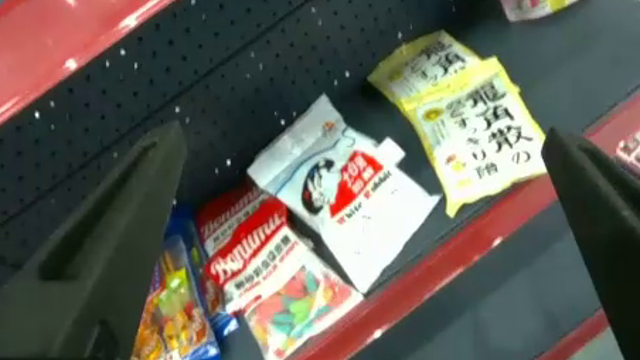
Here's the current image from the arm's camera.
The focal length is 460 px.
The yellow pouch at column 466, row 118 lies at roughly 22 inches from the camera.
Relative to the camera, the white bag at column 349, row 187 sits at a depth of 22 inches.
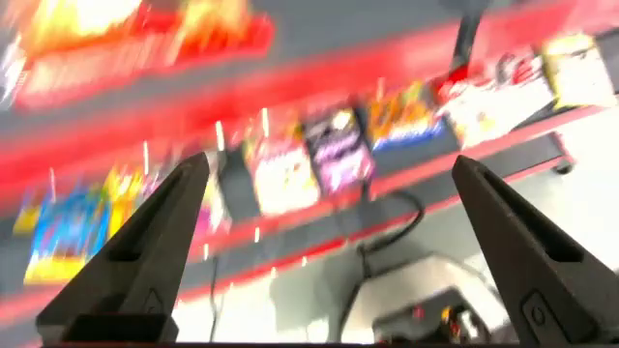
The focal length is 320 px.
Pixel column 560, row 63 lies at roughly 29 inches from the camera.
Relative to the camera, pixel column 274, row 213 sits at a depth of 25 inches.
